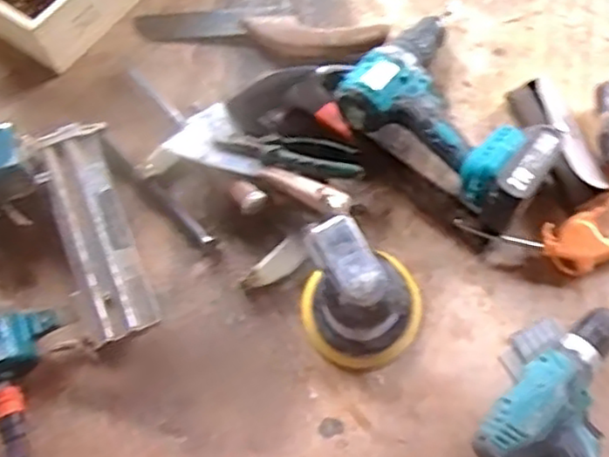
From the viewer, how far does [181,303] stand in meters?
0.724

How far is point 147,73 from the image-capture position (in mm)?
831

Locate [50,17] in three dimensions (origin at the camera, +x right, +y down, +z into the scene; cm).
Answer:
(-28.1, -23.8, 77.9)

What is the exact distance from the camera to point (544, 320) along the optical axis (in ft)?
2.227

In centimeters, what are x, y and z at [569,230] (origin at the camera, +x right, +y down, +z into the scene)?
(28.0, 0.3, 69.2)

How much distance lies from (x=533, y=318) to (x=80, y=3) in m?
0.614

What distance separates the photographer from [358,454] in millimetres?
659

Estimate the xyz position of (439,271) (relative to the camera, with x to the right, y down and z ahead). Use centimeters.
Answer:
(14.5, 4.5, 72.2)

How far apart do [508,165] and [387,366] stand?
0.761 ft

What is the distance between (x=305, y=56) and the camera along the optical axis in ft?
2.646

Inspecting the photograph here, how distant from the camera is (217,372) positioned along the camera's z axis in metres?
0.698

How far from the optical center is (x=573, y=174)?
2.304ft

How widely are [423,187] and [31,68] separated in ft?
1.626

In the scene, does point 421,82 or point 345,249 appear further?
point 421,82

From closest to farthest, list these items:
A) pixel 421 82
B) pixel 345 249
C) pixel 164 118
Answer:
pixel 345 249, pixel 421 82, pixel 164 118

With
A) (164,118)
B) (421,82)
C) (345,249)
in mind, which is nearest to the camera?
(345,249)

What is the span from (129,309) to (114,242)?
2.83 inches

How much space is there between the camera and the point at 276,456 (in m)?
0.661

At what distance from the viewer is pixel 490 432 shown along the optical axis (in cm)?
61.3

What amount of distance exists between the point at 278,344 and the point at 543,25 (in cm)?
50.7

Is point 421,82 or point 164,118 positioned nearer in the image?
point 421,82

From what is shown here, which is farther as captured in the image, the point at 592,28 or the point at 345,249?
the point at 592,28

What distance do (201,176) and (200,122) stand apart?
66mm
